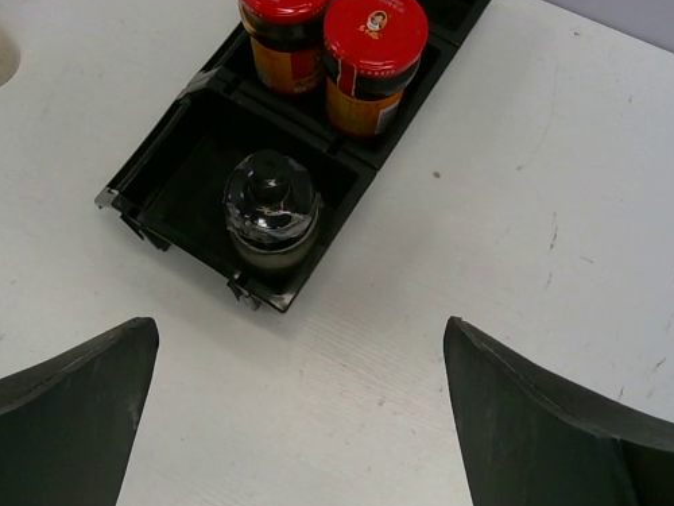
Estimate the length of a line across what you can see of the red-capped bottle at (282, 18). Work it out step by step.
Real size ≈ 5.5 cm
Edges: (241, 18), (322, 18)
Size in pixels = 322 − 241 = 81 px
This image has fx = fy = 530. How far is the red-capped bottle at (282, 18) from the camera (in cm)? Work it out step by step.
Distance from the camera = focal length × real size / size in pixels = 530 × 5.5 / 81 = 36.0 cm
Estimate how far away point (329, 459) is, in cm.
39.3
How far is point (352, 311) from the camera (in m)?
0.423
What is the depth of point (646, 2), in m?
0.468
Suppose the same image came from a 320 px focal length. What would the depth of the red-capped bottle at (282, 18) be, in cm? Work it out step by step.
Distance from the camera = focal length × real size / size in pixels = 320 × 5.5 / 81 = 21.7 cm
